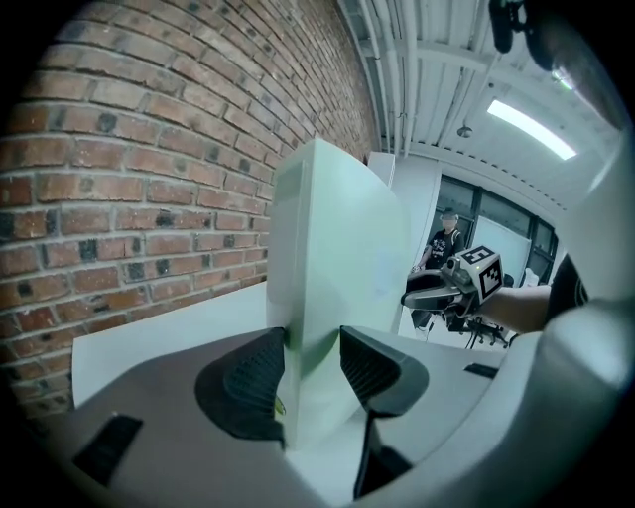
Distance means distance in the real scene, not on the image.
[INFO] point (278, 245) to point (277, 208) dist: 3 centimeters
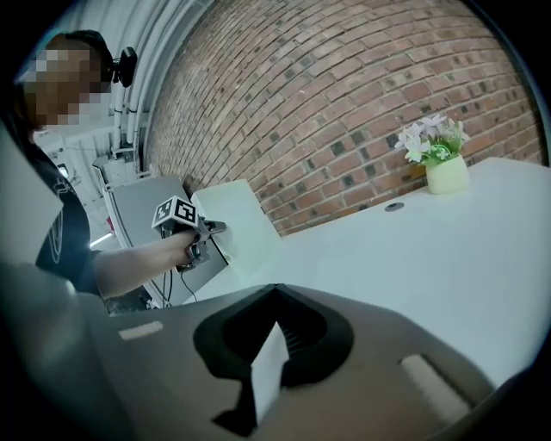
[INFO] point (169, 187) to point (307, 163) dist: 96 centimeters
